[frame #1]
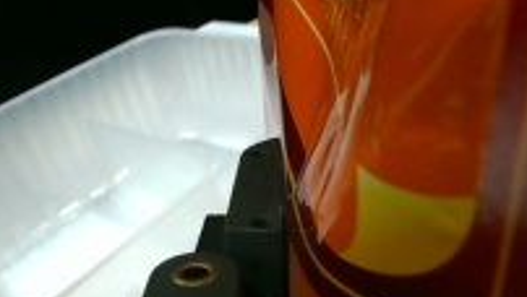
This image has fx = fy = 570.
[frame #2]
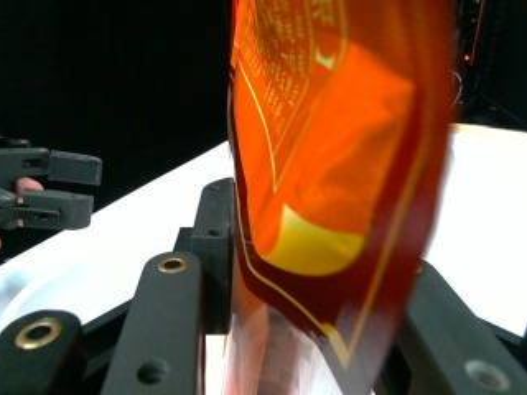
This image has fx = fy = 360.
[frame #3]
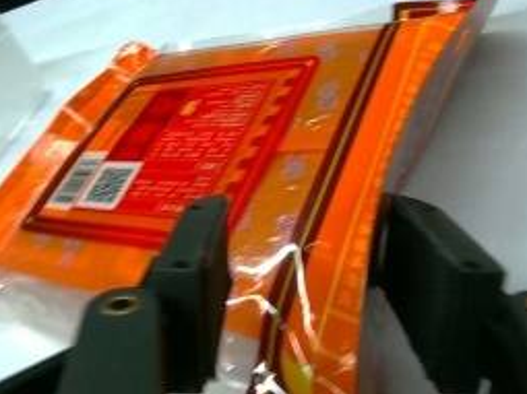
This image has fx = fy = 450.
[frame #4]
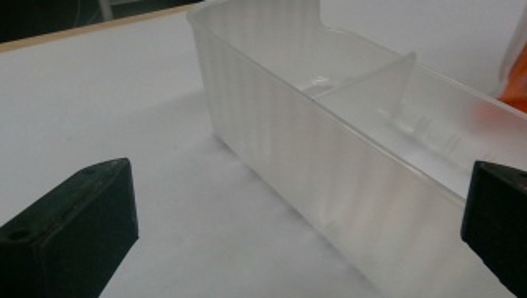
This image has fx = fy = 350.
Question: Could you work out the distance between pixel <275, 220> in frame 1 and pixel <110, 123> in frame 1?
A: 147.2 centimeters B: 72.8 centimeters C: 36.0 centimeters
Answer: C

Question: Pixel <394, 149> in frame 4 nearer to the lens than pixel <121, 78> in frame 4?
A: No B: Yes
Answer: B

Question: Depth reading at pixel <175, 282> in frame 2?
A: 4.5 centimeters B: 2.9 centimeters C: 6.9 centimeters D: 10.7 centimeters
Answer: C

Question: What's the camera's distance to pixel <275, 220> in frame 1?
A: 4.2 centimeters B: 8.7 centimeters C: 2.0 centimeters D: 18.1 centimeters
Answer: B

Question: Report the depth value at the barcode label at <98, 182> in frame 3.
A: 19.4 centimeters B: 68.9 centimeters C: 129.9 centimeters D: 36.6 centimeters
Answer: A

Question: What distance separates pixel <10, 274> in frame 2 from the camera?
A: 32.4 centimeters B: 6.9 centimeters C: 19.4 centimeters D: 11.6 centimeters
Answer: A

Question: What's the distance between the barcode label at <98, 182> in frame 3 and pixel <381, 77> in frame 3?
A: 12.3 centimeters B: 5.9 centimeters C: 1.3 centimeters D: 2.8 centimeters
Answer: A

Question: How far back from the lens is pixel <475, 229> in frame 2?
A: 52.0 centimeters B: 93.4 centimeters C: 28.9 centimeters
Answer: C

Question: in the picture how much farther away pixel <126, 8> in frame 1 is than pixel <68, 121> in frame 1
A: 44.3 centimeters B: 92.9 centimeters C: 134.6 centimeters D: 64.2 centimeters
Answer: B

